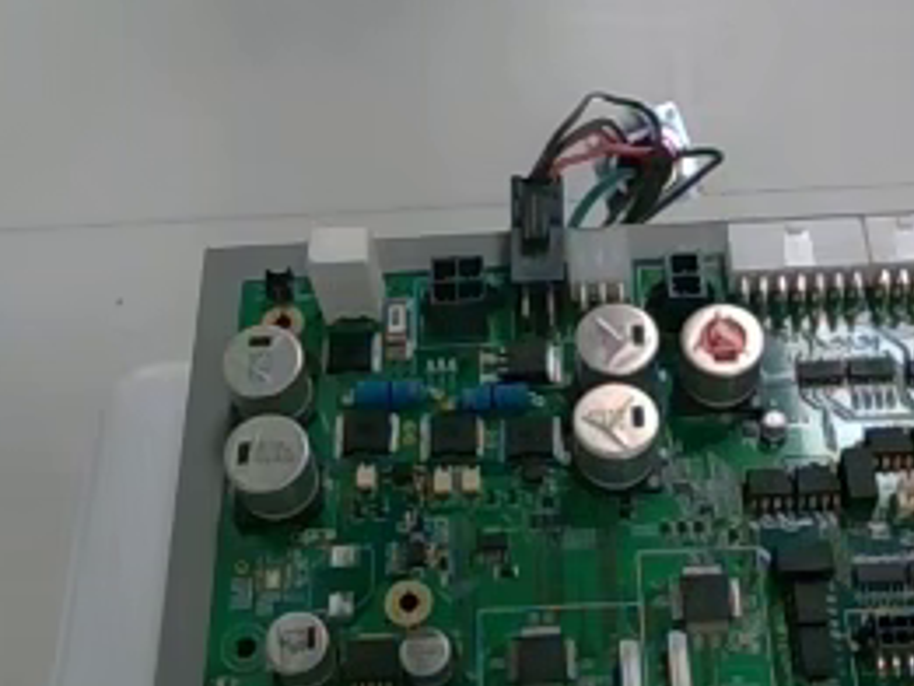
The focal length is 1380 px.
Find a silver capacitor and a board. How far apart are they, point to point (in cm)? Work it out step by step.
Silver capacitor: at (264, 470), depth ≈ 27.9 cm
Board: at (751, 656), depth ≈ 26.9 cm
Offset in the image plane ≈ 10.3 cm
Depth offset = 27.9 - 26.9 = 1.0 cm
Total distance = √(offset in the image plane² + depth offset²) = √(10.3² + 1.0²) = 10.3 cm
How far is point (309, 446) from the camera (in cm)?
28.5
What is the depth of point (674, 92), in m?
0.544
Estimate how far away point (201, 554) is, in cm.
28.7
